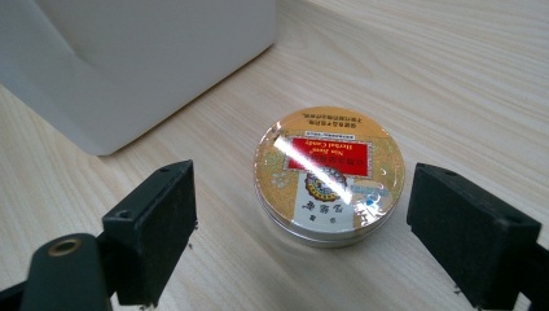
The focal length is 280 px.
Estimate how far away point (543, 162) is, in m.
0.15
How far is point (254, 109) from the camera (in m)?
0.19
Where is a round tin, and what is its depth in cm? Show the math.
Pixel: (328, 170)
Edges: (276, 122), (378, 225)
Size in the image = sqrt((378 - 276)**2 + (225 - 122)**2) = 145 px
Physical size ~ 6.9 cm
Depth = focal length * physical size / size in the image = 280 * 6.9 / 145 = 13.3 cm
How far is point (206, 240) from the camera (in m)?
0.14
